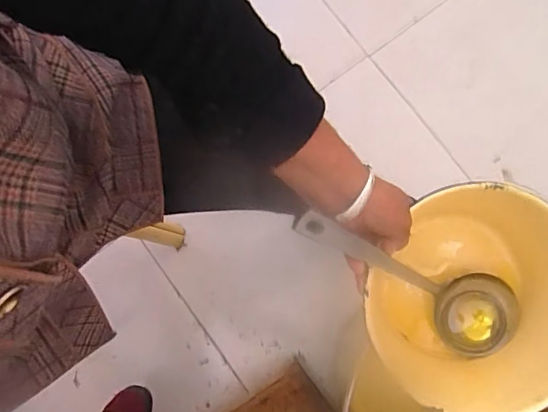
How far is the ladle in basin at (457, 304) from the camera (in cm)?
46.6
